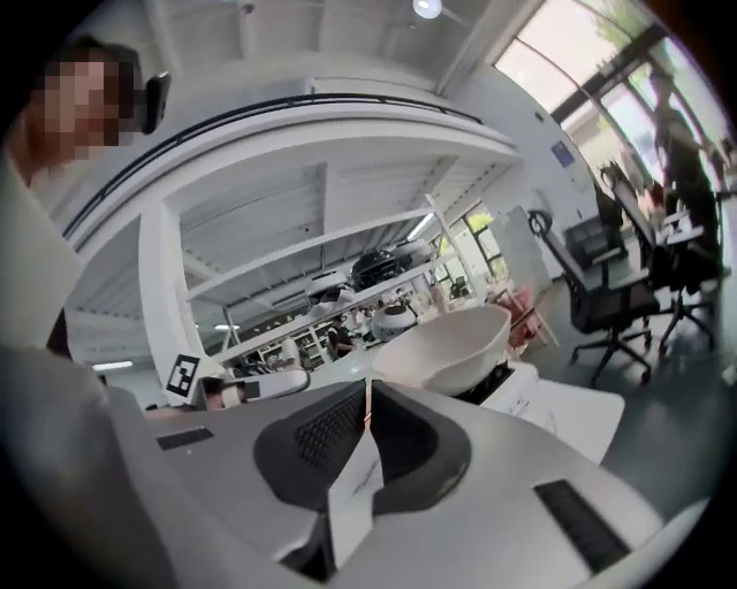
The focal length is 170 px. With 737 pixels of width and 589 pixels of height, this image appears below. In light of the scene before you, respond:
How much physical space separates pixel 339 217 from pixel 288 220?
0.861m

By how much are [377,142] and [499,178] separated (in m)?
3.420

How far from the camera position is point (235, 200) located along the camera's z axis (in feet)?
4.576

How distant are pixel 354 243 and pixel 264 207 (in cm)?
133.0

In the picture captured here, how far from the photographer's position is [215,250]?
1871mm

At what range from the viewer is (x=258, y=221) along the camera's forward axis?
188.3 centimetres

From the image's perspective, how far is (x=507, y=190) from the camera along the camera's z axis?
9.299ft

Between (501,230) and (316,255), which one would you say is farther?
(501,230)

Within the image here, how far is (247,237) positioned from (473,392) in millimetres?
2764

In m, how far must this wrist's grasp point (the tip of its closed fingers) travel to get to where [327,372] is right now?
1.310

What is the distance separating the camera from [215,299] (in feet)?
3.333

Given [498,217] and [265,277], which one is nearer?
[265,277]

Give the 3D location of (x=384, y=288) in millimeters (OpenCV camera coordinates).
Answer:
(85, -46, 1064)

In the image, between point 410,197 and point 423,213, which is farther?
point 410,197

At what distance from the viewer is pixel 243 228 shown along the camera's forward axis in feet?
6.028

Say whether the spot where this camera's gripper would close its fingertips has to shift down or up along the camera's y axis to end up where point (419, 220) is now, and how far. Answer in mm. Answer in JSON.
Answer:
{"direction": "up", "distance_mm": 708}

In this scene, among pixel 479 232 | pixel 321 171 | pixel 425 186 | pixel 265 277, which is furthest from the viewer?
pixel 479 232

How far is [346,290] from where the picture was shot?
0.961 metres

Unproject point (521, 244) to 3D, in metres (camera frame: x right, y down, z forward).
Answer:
(3.080, -1.049, 2.820)

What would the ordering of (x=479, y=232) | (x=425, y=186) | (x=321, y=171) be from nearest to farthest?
(x=321, y=171)
(x=425, y=186)
(x=479, y=232)

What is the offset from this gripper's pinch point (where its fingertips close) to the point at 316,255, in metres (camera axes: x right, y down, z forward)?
(-0.396, -0.350, 1.139)

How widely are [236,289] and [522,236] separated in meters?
4.490

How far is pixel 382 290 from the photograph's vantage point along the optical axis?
106.2 cm

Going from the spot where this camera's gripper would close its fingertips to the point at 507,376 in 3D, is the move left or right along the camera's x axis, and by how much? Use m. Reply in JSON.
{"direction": "right", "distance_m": 0.272}

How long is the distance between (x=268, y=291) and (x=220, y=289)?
49.7 cm

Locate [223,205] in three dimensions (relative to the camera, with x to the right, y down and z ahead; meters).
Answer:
(-1.499, -0.929, 1.353)

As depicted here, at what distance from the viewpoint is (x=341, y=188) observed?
208.1cm
